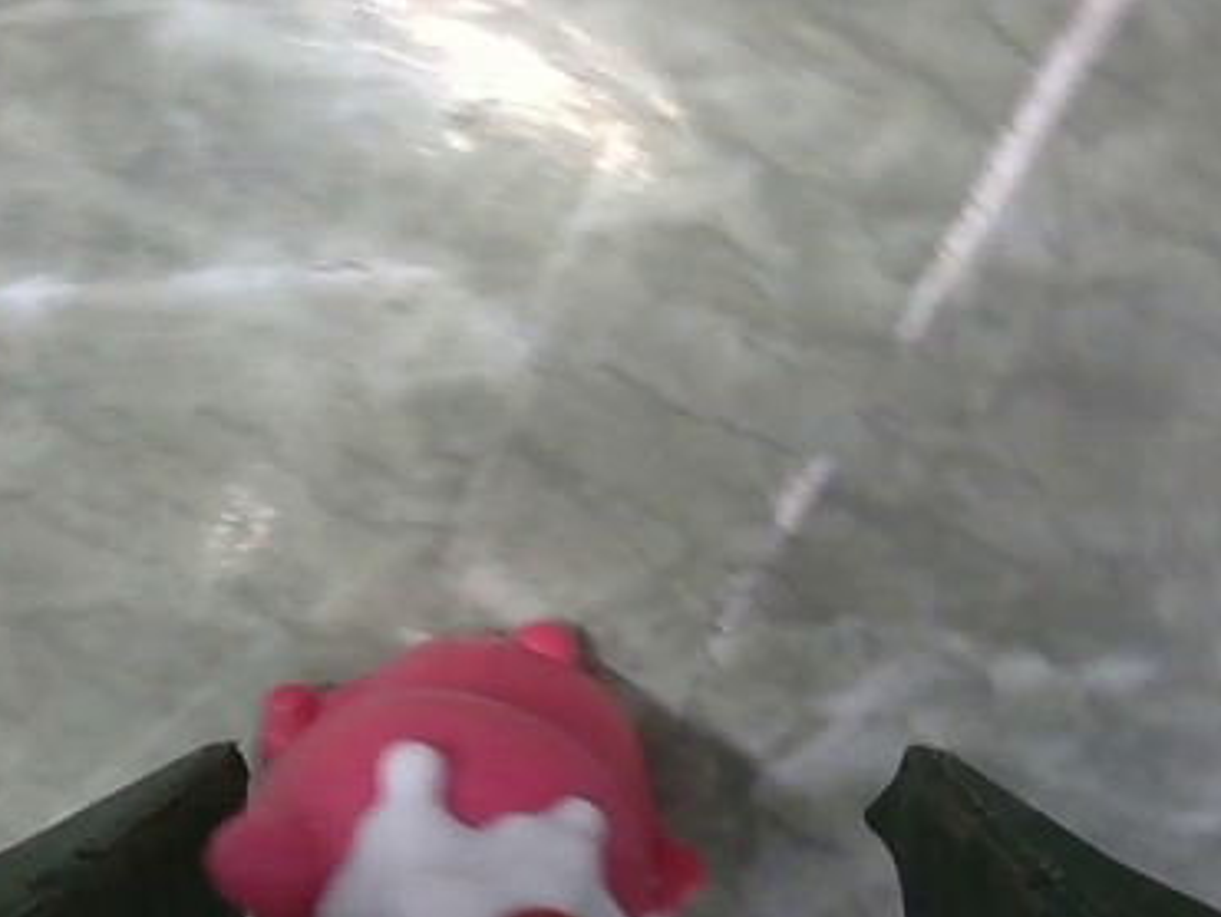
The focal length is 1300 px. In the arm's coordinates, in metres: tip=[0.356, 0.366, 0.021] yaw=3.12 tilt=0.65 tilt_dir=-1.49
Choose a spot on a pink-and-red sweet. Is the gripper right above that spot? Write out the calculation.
Pink-and-red sweet: at (457, 912)
Going straight down, the gripper lands at: (569, 780)
Error right in the picture ≈ -0.002 m
Error up in the picture ≈ 0.007 m, ignoring height (the point only appears below the landing spot because of the viewpoint)
Picture right, in the arm's axes = (cos(yaw), sin(yaw)) = (cos(3.12), sin(3.12)) = (-1.000, 0.022)
Picture up, in the arm's axes = (-sin(yaw), cos(yaw)) = (-0.022, -1.000)
Move = error right · picture right + error up · picture up = -0.002 · (-1.000, 0.022) + 0.007 · (-0.022, -1.000) = (0.002, -0.007) m
New position = tip + move = (0.356, 0.366) + (0.002, -0.007) = (0.358, 0.359) m
Length of the move = √(0.002² + (-0.007)²) = 0.007 m
Lined up (within 0.02 m)? 0.007 < 0.02, so yes
